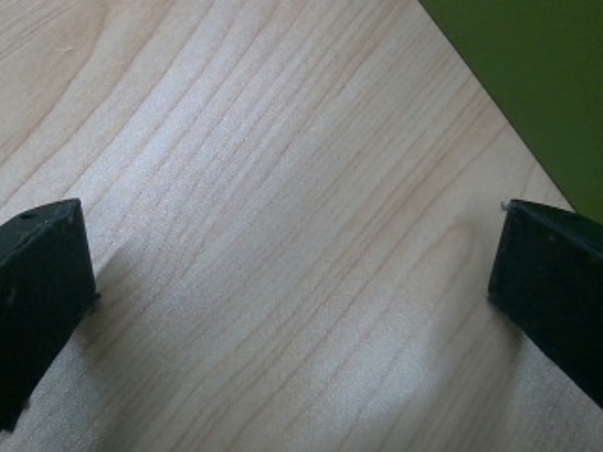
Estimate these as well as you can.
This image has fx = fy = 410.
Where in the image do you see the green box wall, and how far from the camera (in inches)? (579, 93), 3.6 inches
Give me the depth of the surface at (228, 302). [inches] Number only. 3.6
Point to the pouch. not in view
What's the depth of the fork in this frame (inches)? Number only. not in the image
